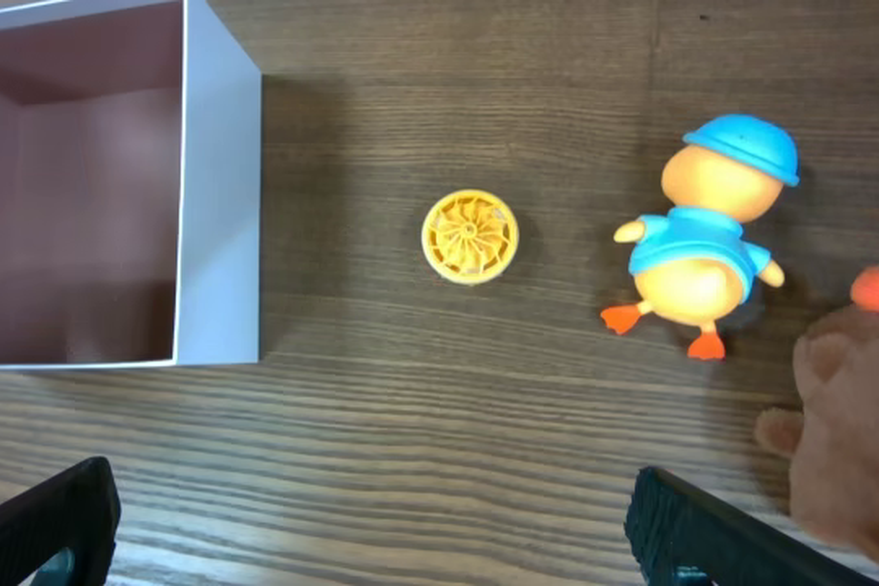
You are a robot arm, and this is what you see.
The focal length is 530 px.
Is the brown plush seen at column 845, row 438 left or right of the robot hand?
right

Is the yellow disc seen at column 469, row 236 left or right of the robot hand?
right

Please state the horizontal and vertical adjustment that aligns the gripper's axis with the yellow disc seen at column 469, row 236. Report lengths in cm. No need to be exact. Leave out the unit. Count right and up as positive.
[5, -2]

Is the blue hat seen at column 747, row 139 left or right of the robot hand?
right

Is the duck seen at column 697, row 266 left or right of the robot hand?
right

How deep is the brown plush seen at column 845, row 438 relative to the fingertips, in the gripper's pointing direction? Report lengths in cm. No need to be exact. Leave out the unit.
11

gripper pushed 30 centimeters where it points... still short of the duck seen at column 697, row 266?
Nope

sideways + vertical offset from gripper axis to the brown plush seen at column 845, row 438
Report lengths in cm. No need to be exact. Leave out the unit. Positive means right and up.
[20, -8]

